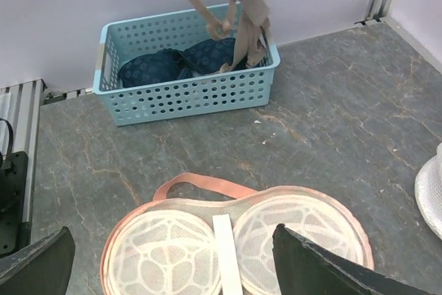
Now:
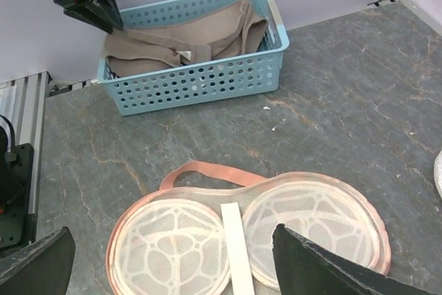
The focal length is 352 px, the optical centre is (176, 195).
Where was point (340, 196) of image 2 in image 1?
[327, 210]
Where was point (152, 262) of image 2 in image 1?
[145, 271]
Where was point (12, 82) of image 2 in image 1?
[7, 89]
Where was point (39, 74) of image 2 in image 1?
[33, 81]
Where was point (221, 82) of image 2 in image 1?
[214, 96]
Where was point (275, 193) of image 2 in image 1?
[264, 206]
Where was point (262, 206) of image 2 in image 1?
[252, 219]
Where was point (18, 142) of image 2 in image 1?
[12, 150]
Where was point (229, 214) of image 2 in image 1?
[220, 225]
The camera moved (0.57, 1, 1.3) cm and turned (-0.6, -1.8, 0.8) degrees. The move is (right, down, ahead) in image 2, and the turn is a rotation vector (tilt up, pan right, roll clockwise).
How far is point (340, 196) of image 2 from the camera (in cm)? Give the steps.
In image 1: (327, 210)
Lens distortion: small
With the camera's turn undone = (327, 210) rotated by (0.6, 1.8, -0.8) degrees = (340, 204)
Shift in y = 204 − 196 = 8 px, too small to triangulate
Estimated depth ≈ 41.8 cm
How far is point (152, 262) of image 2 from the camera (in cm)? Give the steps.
In image 1: (145, 271)
Lens distortion: small
With the camera's turn undone = (145, 271) rotated by (0.6, 1.8, -0.8) degrees = (157, 267)
Shift in x = 157 − 152 = 5 px, too small to triangulate
Estimated depth ≈ 43.3 cm
